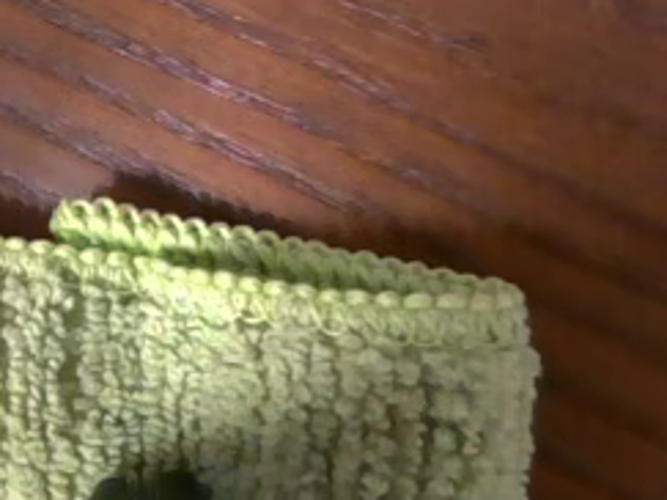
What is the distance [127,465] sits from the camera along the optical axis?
0.093 metres

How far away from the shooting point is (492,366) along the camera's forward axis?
89 millimetres

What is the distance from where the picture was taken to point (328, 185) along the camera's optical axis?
0.095 meters

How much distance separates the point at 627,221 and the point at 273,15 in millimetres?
40

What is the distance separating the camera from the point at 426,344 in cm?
8.9

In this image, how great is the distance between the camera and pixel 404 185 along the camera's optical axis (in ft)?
0.312

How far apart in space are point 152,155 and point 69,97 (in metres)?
0.012

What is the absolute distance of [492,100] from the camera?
9.4cm

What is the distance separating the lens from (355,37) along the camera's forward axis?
9.4cm

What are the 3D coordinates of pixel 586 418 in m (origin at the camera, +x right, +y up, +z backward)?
(0.024, -0.017, -0.096)

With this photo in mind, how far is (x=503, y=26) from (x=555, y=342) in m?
0.032

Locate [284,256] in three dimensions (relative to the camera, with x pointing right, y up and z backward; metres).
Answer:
(-0.005, -0.001, -0.093)

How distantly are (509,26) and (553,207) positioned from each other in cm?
1.8

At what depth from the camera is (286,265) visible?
93 mm

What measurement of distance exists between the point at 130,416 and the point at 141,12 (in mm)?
44

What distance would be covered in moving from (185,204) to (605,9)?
4.6cm

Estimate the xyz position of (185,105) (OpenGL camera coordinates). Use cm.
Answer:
(-1.6, 1.6, -9.6)

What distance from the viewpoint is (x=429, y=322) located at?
8.9cm
